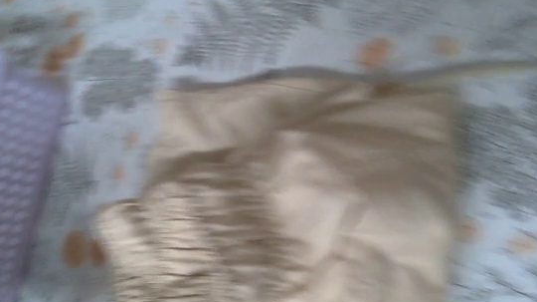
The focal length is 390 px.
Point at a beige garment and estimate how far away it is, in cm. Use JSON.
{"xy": [283, 241], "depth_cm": 21.0}
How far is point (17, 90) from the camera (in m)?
0.39
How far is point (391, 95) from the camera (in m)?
0.25
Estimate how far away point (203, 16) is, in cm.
35.6
